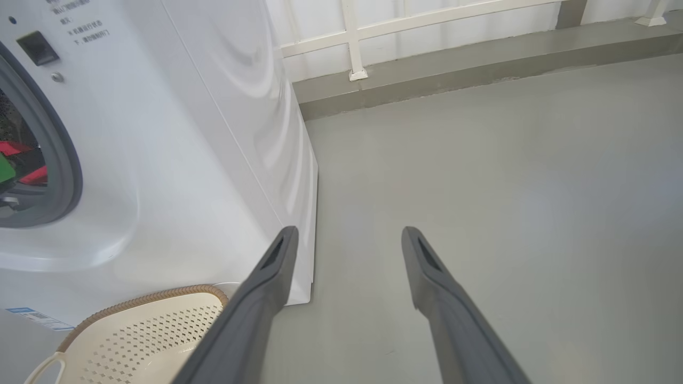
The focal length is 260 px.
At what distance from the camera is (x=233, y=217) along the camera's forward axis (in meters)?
0.290

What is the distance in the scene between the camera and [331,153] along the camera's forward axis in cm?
77.1

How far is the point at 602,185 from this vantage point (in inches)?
19.17

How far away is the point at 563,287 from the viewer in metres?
0.387

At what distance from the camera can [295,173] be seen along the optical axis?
488mm

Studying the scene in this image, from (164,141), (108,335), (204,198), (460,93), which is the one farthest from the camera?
(460,93)

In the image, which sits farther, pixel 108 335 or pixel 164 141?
pixel 108 335

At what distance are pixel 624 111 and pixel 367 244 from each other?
0.705 m

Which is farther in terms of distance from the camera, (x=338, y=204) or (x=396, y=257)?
(x=338, y=204)

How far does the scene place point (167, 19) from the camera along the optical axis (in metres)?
0.192

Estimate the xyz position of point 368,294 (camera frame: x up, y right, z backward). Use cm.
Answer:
(-18.2, 4.8, -45.2)

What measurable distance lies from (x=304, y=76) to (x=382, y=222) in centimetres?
72.7

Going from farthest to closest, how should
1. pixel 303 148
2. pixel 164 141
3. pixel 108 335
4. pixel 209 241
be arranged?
pixel 303 148
pixel 108 335
pixel 209 241
pixel 164 141

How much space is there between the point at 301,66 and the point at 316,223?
67.5cm

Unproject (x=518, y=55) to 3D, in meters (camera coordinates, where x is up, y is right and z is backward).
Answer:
(0.421, 0.560, -0.807)

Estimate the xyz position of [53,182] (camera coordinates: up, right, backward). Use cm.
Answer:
(0.7, -30.3, -26.2)

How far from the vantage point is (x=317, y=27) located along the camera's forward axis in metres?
0.878

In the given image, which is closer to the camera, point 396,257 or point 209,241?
point 209,241

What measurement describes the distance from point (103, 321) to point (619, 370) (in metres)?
0.706

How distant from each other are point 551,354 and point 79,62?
1.910 ft

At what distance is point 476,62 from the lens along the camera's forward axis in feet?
2.744

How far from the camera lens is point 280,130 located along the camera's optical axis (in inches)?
17.33

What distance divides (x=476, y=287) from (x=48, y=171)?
1.890 ft
